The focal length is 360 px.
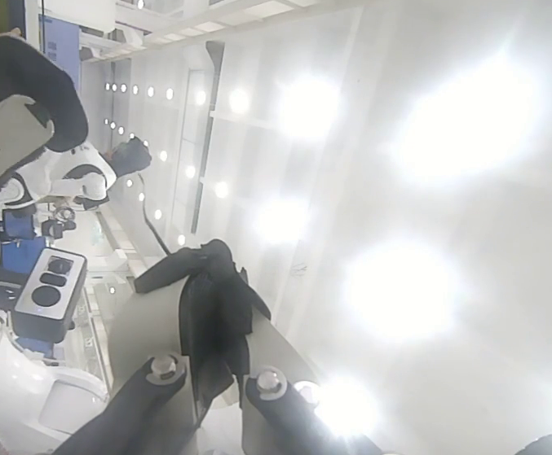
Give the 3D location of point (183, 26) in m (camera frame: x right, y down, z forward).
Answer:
(-1.577, -3.169, 6.395)

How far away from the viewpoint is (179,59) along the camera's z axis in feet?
22.784

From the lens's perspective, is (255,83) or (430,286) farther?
(255,83)

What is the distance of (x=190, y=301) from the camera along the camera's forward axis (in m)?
0.103

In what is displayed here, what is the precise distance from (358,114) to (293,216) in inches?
59.23

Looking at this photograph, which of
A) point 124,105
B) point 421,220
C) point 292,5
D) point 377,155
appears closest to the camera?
point 421,220

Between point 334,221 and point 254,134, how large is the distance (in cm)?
207.0

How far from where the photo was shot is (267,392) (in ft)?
0.278

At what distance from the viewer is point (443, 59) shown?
4297mm

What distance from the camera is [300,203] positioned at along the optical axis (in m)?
5.411

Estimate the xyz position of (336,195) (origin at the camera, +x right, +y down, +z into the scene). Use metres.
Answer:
(0.726, -0.347, 5.009)

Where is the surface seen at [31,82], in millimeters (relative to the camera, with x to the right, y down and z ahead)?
(-118, -68, 173)

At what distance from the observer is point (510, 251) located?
3.596m

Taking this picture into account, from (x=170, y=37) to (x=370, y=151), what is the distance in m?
4.243

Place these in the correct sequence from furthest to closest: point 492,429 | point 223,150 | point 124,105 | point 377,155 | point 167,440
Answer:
point 124,105
point 223,150
point 377,155
point 492,429
point 167,440

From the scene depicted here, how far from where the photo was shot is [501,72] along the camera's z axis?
12.806 feet

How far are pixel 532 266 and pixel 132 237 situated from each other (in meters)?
6.271

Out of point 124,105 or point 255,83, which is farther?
point 124,105

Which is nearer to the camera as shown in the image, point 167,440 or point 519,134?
point 167,440

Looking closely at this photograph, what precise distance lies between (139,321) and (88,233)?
753.7 centimetres

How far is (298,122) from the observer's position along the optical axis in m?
5.533

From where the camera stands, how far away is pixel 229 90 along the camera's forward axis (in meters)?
6.528

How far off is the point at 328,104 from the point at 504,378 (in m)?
3.732
